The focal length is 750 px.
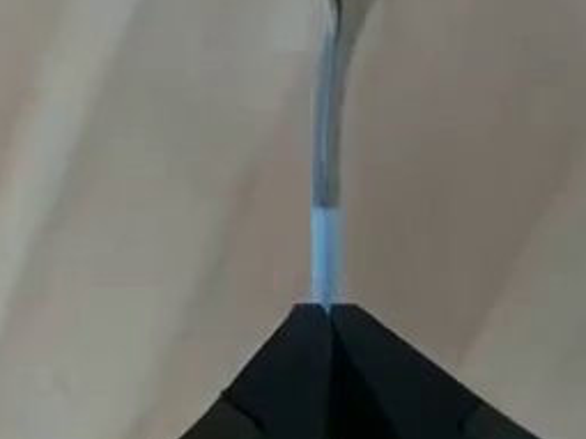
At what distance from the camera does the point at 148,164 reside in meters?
0.138

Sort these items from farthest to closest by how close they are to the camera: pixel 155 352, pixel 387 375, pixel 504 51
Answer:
pixel 155 352 → pixel 504 51 → pixel 387 375

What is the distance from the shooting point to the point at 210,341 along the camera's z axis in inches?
5.51

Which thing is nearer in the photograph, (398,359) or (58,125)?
(398,359)

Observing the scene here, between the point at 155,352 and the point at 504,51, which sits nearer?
the point at 504,51

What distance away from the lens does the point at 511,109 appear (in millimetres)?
123

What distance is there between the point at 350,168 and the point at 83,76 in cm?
5.3

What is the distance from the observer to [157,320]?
0.142 meters

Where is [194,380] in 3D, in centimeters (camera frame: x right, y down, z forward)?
(-1.9, 3.1, 14.2)

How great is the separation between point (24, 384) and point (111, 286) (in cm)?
3.0

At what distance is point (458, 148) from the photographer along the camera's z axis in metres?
0.126

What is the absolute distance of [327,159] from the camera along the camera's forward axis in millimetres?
131

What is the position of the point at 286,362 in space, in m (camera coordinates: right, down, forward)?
(-0.001, 0.016, 0.084)

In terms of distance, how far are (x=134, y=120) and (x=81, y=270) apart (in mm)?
31

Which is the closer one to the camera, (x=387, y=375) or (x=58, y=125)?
(x=387, y=375)

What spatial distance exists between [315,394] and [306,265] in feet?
0.195

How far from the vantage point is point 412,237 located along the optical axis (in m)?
0.129

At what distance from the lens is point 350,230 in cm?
13.2

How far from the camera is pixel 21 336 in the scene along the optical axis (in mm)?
149

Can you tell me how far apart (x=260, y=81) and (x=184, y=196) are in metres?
0.025

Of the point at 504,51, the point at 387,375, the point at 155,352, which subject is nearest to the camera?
the point at 387,375

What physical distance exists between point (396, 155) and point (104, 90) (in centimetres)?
5.6

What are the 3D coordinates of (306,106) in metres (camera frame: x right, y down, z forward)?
(0.002, -0.020, 0.130)
